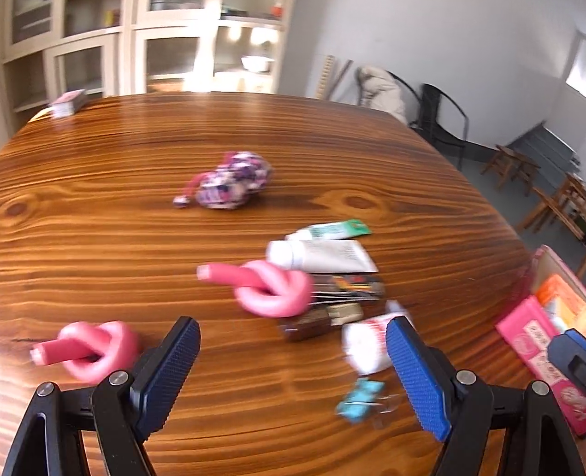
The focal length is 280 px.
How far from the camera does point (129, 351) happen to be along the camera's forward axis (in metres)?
0.151

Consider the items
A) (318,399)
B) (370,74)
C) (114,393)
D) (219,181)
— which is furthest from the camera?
(370,74)

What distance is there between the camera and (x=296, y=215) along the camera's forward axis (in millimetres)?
315

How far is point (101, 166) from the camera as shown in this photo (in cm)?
32.0

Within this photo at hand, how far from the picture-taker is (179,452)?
0.129 m

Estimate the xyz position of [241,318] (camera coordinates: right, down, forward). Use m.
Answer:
(-0.040, 0.062, 0.212)

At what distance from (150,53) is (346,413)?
164.4cm

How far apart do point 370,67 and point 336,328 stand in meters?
1.953

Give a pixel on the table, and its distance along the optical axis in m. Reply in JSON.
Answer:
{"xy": [241, 139], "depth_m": 0.429}

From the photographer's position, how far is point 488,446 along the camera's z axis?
0.150 meters

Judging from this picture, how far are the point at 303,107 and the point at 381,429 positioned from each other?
24.64 inches

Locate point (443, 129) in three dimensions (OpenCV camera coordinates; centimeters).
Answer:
(134.9, -97.9, 216.8)

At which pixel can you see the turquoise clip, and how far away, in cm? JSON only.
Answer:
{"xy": [360, 398], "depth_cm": 17.2}

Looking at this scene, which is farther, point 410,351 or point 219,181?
point 219,181

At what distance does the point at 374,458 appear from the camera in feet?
0.481

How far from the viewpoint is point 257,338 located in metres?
0.203

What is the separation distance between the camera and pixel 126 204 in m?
0.277

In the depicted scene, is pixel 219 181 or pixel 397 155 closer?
pixel 219 181

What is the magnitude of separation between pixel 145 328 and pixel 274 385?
10.5 cm
